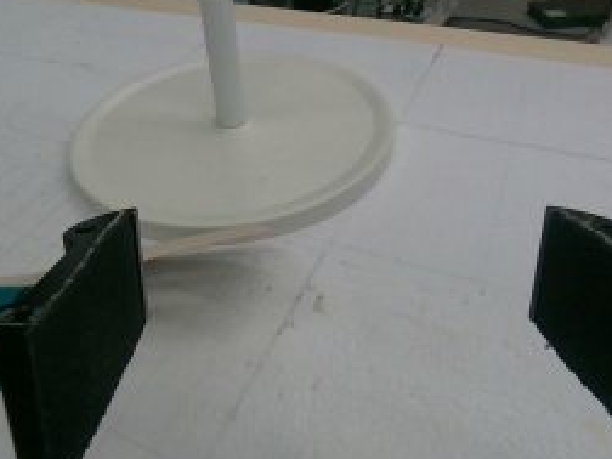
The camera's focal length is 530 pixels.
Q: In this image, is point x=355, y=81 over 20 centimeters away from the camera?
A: yes
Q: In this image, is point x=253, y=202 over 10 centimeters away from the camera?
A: yes
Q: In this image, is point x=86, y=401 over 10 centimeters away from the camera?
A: no
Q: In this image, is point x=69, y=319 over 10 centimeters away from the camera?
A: no
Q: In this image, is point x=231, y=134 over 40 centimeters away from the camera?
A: no
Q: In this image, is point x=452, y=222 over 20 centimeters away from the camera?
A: yes
